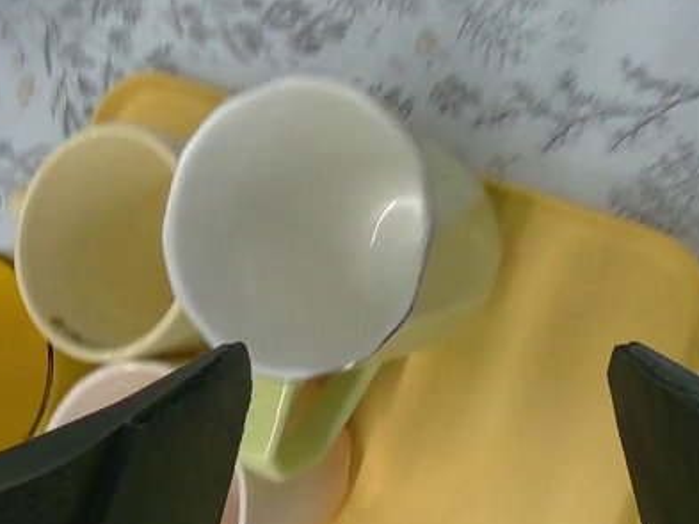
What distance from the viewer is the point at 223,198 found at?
217mm

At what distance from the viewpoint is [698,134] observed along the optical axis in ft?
0.819

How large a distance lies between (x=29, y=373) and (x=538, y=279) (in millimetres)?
240

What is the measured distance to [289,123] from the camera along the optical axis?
0.207 meters

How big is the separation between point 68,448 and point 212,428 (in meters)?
0.037

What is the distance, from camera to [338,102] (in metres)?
0.189

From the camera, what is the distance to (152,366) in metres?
0.239

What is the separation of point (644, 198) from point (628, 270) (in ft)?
0.096

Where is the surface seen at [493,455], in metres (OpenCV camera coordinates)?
(0.058, 0.078, 0.273)

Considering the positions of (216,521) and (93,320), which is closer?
(216,521)

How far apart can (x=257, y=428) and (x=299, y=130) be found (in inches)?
3.51

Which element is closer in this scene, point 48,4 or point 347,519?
point 347,519

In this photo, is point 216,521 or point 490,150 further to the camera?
point 490,150

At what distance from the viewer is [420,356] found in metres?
0.290

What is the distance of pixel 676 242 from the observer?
238 mm

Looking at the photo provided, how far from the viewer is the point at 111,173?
0.285m

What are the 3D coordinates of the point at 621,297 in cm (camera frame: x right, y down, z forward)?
(10.3, 1.4, 25.5)

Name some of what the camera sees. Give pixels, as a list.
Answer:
- pale green cup [321,231]
